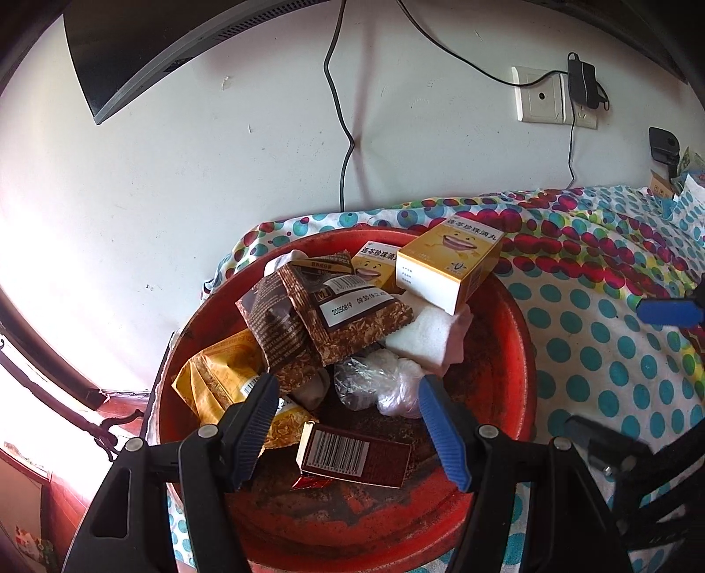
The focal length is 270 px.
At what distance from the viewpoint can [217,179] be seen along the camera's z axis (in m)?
0.34

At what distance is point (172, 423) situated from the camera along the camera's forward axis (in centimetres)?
20.0

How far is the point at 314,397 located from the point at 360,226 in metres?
0.22

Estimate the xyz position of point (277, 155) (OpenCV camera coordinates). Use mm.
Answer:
(-95, -201, 318)

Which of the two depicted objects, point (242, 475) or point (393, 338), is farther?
point (393, 338)

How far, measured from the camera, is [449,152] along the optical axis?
31.1cm

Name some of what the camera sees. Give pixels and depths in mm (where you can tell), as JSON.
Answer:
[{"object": "dark monitor", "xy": [145, 53]}, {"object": "clear plastic bag", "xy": [379, 384]}, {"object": "red round tray", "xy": [507, 353], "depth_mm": 176}, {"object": "brown snack packet", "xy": [348, 318]}, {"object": "dark red box", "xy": [353, 456]}, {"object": "yellow packet", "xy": [216, 379], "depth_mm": 192}]

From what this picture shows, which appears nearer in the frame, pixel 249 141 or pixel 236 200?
pixel 249 141

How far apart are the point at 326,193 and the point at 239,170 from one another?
0.432ft

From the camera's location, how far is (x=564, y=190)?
1.016 feet

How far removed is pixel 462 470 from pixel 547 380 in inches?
6.34

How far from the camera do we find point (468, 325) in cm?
19.1

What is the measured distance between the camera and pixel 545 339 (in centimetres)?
18.7

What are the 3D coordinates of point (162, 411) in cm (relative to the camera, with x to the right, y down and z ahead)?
(-17.6, 10.2, 19.8)

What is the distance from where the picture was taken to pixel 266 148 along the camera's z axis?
12.20 inches

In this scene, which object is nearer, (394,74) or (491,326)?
(491,326)

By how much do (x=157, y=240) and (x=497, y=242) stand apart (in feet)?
1.72

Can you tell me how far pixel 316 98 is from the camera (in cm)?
26.3
